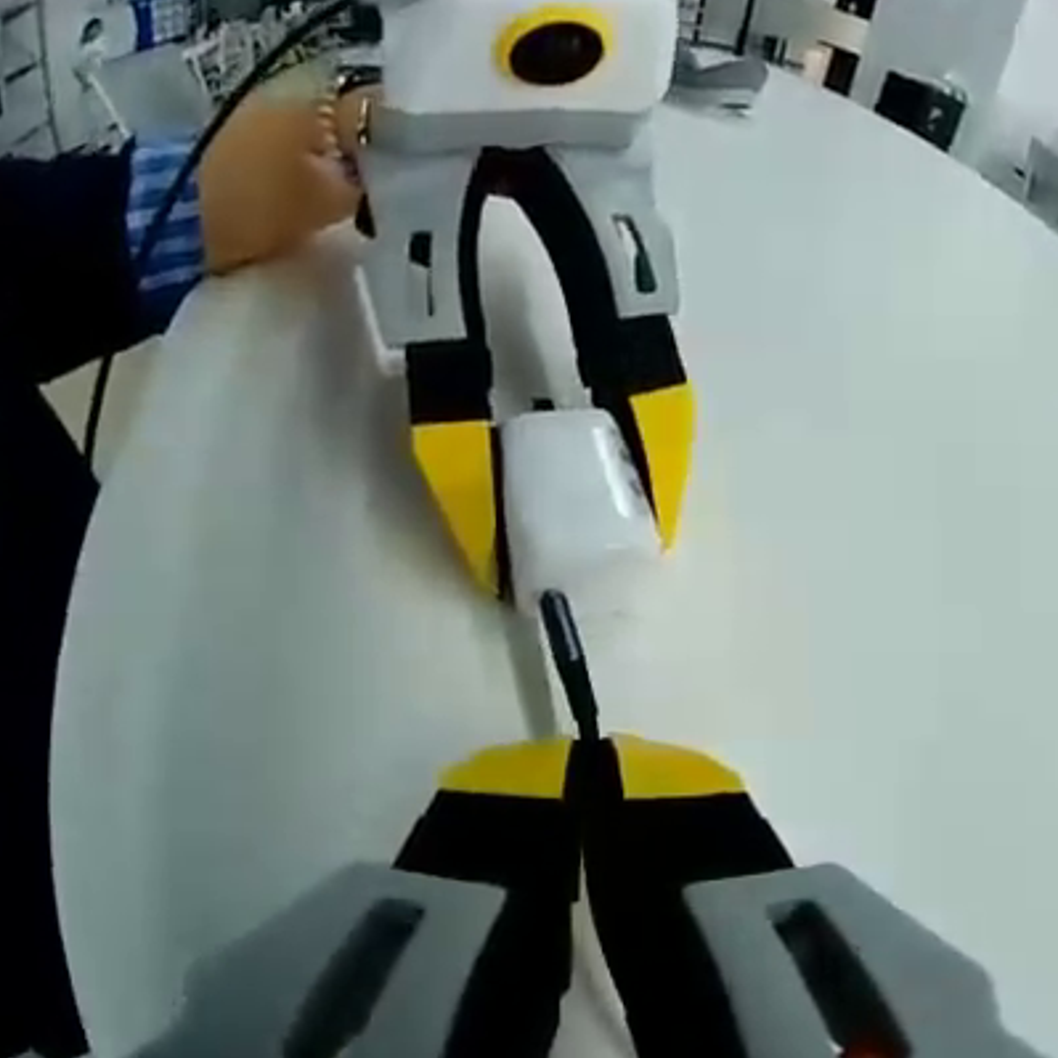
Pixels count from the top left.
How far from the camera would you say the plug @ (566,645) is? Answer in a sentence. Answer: From the viewpoint of this photo, the plug @ (566,645) is 13 centimetres away.
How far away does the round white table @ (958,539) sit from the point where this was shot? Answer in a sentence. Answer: In camera coordinates, the round white table @ (958,539) has a depth of 19 centimetres.
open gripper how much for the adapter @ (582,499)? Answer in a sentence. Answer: The width of the adapter @ (582,499) is 4 centimetres.
